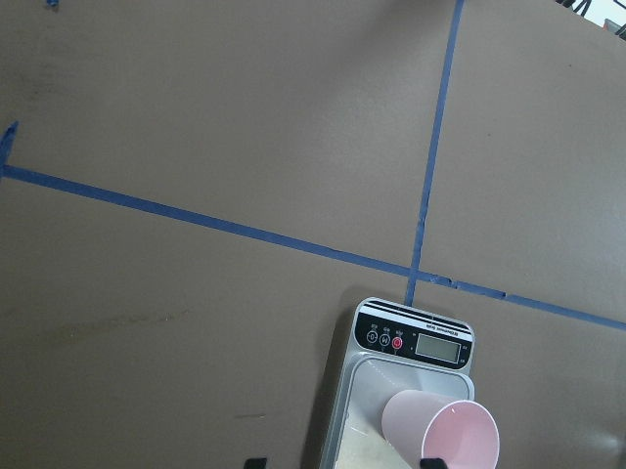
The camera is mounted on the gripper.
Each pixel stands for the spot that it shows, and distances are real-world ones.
What is the direct line distance between the spot at [205, 443] and the spot at [110, 65]? Reply in plain English.
It comes to 351 millimeters.
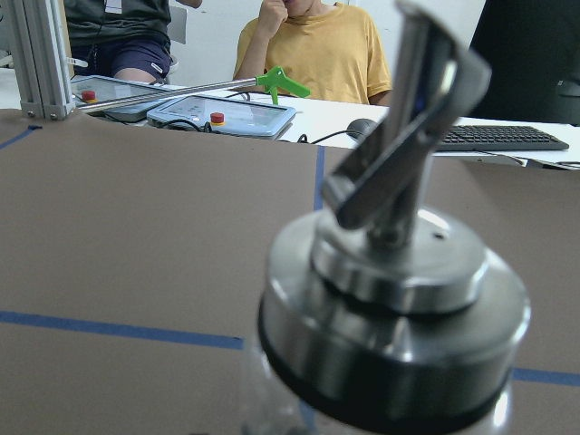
What is the direct line distance between the spot at [96, 268] and the spot at [501, 407]? Reply in plain English.
It comes to 302 millimeters.
